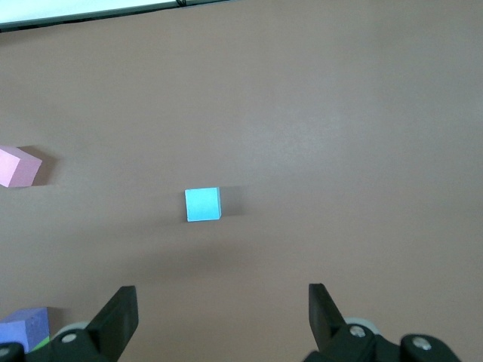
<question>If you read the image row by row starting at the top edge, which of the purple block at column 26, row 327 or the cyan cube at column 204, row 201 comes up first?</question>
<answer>The cyan cube.</answer>
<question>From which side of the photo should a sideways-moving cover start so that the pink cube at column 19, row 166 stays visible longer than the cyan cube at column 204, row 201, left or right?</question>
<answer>Right.</answer>
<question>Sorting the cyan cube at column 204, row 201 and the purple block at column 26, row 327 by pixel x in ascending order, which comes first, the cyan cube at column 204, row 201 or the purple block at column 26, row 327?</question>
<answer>The purple block.</answer>
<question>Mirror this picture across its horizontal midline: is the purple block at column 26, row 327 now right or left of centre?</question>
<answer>Left.</answer>
